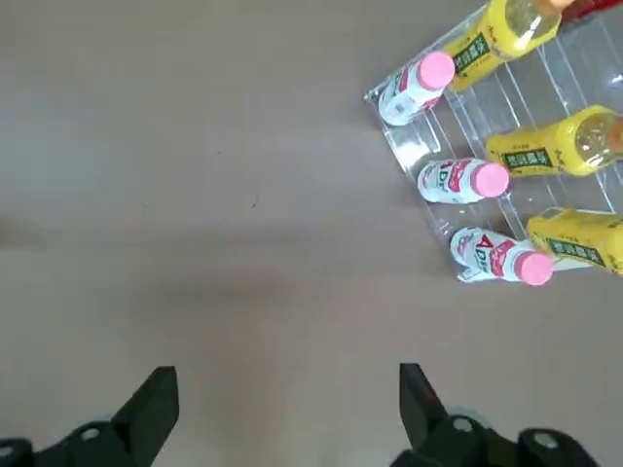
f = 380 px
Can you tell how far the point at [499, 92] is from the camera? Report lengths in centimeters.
57 centimeters
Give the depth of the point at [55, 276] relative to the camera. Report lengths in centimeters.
64 centimeters
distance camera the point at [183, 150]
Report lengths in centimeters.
61 centimeters
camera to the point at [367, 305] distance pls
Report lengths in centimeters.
65 centimeters
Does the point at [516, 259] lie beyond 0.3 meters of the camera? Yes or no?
yes
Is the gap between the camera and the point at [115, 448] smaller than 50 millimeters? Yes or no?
no
